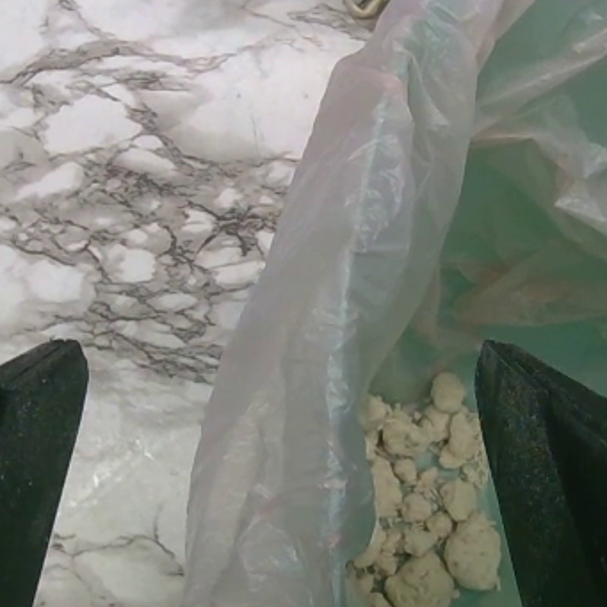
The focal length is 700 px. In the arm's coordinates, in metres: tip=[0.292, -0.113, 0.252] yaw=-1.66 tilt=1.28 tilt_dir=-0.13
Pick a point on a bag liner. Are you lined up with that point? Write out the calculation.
Bag liner: at (321, 280)
Where the gripper would land if lowered straight down: (278, 358)
Gap right in the image: about 0.006 m
Gap up in the image: about 0.011 m
Image right, in the arm's axes = (cos(yaw), sin(yaw)) = (cos(-1.66), sin(-1.66)) = (-0.089, -0.996)
Image up, in the arm's axes = (-sin(yaw), cos(yaw)) = (0.996, -0.089)
Move = gap right * image right + gap up * image up = 0.006 * (-0.089, -0.996) + 0.011 * (0.996, -0.089) = (0.010, -0.007) m
New position = tip + move = (0.292, -0.113) + (0.010, -0.007) = (0.302, -0.120) m
Length of the move = sqrt(0.010^2 + (-0.007)^2) = 0.012 m
Lined up (within 0.02 m)? 0.012 < 0.02, so yes
